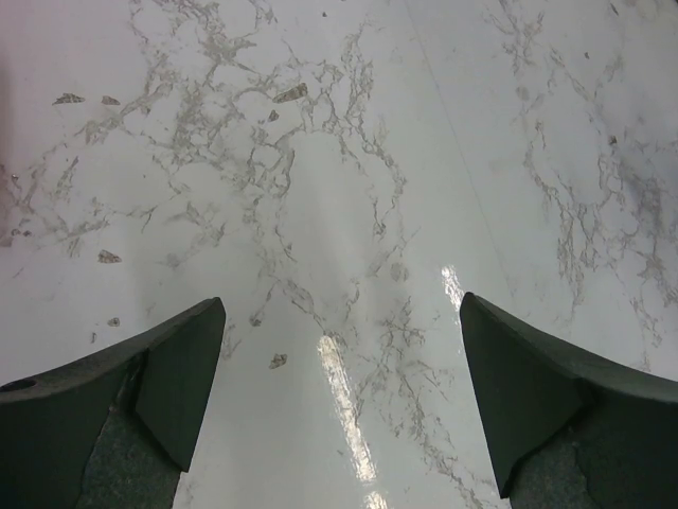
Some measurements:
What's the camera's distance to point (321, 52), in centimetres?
In this image, the depth of point (321, 52) is roughly 28.3cm.
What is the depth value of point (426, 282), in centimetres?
In this image, the depth of point (426, 282) is roughly 27.0cm.
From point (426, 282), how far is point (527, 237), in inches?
As the crow flies, point (426, 282) to point (527, 237) is 3.7in.
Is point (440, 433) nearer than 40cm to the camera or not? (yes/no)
yes
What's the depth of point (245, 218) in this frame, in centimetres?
Along the camera's viewing axis, point (245, 218) is 24.1cm out.
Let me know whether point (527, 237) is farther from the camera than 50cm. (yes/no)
no
